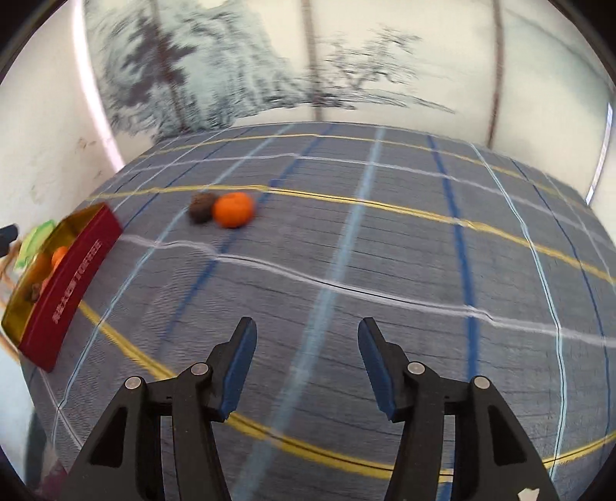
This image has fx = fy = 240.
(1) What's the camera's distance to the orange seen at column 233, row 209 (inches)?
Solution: 8.4 inches
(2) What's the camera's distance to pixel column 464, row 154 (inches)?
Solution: 13.2 inches
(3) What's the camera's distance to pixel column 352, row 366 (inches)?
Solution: 5.0 inches
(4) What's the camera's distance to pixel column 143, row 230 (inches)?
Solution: 10.0 inches
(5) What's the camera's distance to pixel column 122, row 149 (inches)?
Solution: 30.8 inches
